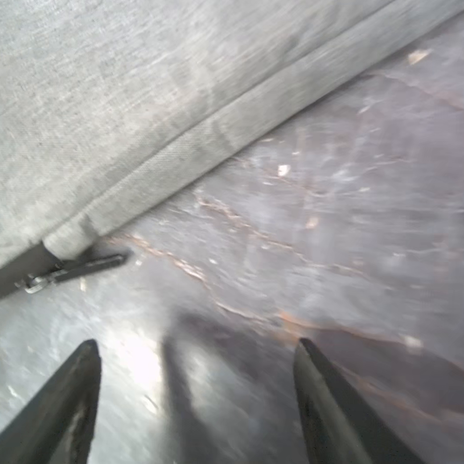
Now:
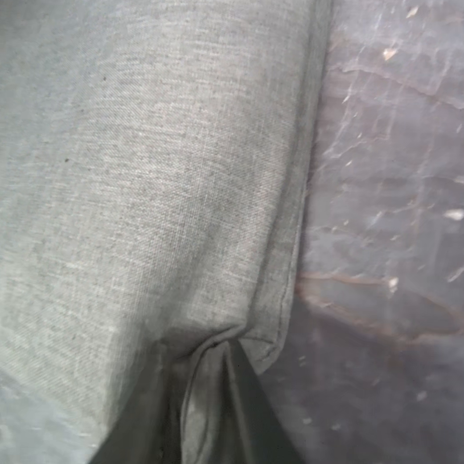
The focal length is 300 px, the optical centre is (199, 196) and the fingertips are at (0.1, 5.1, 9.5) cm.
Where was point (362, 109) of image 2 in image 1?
[382, 123]
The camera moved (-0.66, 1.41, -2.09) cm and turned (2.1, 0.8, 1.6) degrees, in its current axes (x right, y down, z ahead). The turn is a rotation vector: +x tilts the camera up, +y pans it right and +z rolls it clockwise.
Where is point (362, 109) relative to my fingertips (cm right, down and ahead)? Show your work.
In image 1: (382, 123)
Lens distortion: small
Corrected for the turn = (382, 123) rotated by (-2.1, -0.8, -1.6) degrees = (373, 130)
Parallax in y = 130 - 109 = 21 px
Pixels from centre = 130 - 196 = -66 px
Depth = (focal length × move down - pixels from centre × move ahead) / parallax = (300 × 1.41 - (-66) × (-2.09)) / 21 = (423 - 137.94) / 21 = 285.06 / 21 = 13.6 cm
Right of the camera ≈ 7.4 cm
Down from the camera ≈ -3.7 cm
Offset = (right, down, depth) - fingertips = (7.4, -3.7, 13.6) - (0.1, 5.1, 9.5) = (7.3, -8.8, 4.1) cm
Would the fingertips close on that exact spot? no
